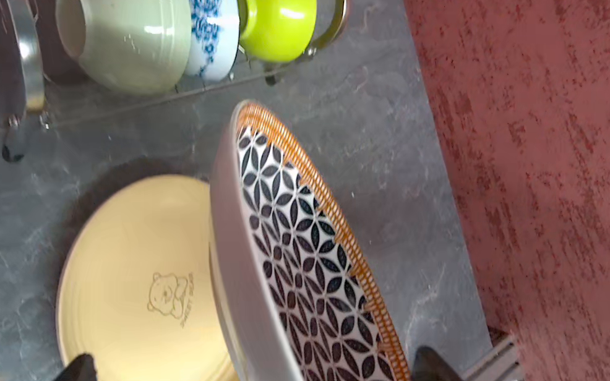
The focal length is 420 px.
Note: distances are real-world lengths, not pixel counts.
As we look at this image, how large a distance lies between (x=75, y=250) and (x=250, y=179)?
0.180 m

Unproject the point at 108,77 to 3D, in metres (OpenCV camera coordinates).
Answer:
(-0.139, -0.075, 0.274)

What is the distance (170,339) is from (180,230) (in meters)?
0.090

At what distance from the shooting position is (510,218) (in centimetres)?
80.1

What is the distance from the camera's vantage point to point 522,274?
80.1 cm

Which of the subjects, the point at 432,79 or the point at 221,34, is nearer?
the point at 221,34

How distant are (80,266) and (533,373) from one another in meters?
0.781

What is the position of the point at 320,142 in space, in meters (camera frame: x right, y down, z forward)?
(0.018, -0.064, 0.581)

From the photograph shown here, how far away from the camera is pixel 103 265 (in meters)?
0.340

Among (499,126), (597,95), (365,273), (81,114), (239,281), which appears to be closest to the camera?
(239,281)

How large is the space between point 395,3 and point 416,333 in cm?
54.5

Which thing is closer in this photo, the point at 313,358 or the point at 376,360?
the point at 313,358

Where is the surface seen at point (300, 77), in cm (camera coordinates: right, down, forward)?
(-0.8, -14.9, 57.6)

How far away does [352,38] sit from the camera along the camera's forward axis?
68.0 centimetres

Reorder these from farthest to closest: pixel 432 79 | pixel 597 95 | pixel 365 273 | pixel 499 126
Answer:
pixel 432 79 → pixel 499 126 → pixel 597 95 → pixel 365 273

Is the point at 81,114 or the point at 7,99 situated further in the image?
the point at 81,114

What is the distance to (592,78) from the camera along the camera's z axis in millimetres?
689

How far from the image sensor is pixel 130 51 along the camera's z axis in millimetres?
260

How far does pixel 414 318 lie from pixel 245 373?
533 millimetres

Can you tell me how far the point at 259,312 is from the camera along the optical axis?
13.9cm

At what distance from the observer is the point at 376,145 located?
66.8cm

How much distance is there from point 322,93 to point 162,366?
387mm

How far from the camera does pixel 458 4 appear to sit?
0.808m
